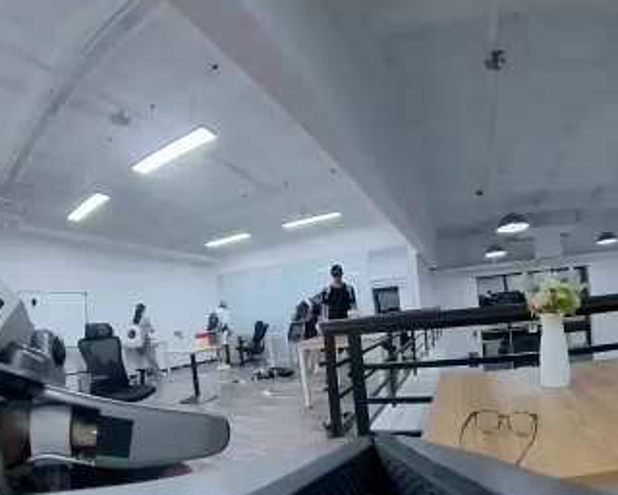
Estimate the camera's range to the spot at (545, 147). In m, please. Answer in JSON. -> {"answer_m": 3.512}
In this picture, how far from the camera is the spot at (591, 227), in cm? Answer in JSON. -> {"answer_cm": 451.9}
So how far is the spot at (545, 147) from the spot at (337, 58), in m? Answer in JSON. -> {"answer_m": 3.753}
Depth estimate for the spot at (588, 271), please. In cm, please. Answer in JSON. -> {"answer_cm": 447.5}
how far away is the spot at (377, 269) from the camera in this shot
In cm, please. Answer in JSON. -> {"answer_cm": 574.4}
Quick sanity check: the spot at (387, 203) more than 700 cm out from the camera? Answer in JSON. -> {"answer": false}
